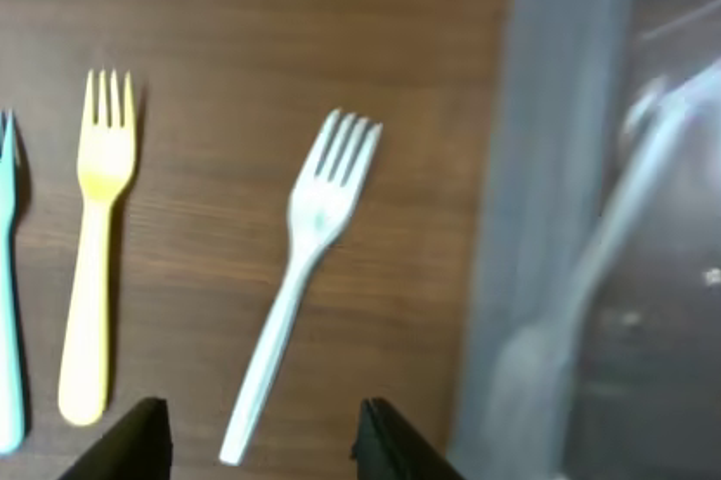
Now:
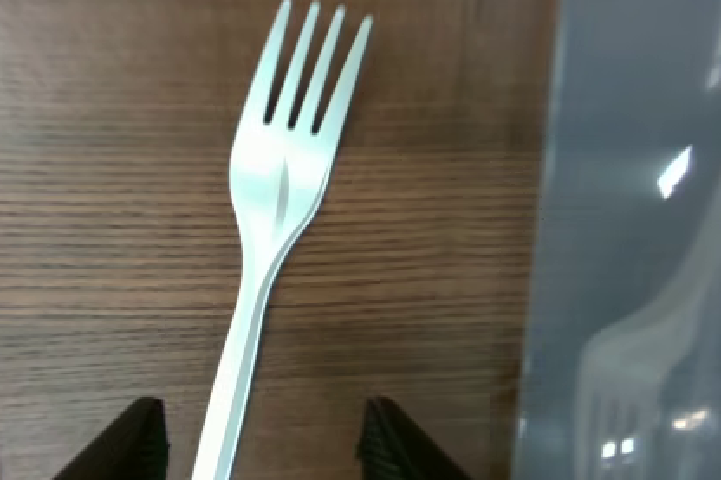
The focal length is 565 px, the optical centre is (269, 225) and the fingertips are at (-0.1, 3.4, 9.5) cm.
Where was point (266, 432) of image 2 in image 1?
[291, 380]
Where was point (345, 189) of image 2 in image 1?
[358, 221]
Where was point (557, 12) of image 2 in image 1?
[491, 136]
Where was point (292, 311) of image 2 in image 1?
[318, 296]
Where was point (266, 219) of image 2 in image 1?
[307, 234]
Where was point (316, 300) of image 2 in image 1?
[334, 291]
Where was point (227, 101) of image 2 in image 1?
[295, 160]
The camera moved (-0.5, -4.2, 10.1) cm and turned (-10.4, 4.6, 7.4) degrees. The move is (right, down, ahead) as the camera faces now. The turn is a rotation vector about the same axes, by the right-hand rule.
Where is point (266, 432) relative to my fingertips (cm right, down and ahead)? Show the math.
Same point in image 1: (291, 380)
Lens distortion: small
With the camera's turn undone = (291, 380) rotated by (10.4, -4.6, -7.4) degrees = (258, 273)
Disparity in y = 273 - 432 = -159 px
Pixels from centre = 273 - 225 = 48 px
Depth = (focal length * move down - pixels from centre * move ahead) / disparity = (565 * (-4.2) - 48 * 10.1) / (-159) = (-2373 - 484.8) / (-159) = -2857.8 / (-159) = 18.0 cm
Right of the camera = (x - centre x) * depth / focal length = (266 - 269) * 18.0 / 565 = -0.1 cm
Down from the camera = (y - centre y) * depth / focal length = (432 - 225) * 18.0 / 565 = 6.6 cm
From the fingertips = (right, down, depth) - fingertips = (-0.1, 6.6, 18.0) - (-0.1, 3.4, 9.5) = (0.0, 3.2, 8.5) cm
Would closing now pinch that exact spot? no
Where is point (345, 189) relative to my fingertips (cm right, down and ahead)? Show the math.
Same point in image 1: (358, 221)
Lens distortion: small
With the camera's turn undone = (358, 221) rotated by (10.4, -4.6, -7.4) degrees = (305, 109)
Disparity in y = 109 - 189 = -80 px
Pixels from centre = 109 - 225 = -116 px
Depth = (focal length * move down - pixels from centre * move ahead) / disparity = (565 * (-4.2) - (-116) * 10.1) / (-80) = (-2373 - (-1171.6)) / (-80) = -1201.4 / (-80) = 15.0 cm
Right of the camera = (x - centre x) * depth / focal length = (345 - 269) * 15.0 / 565 = 2.0 cm
Down from the camera = (y - centre y) * depth / focal length = (189 - 225) * 15.0 / 565 = -1.0 cm
From the fingertips = (right, down, depth) - fingertips = (2.0, -1.0, 15.0) - (-0.1, 3.4, 9.5) = (2.1, -4.4, 5.5) cm
Would closing now pinch that exact spot? no
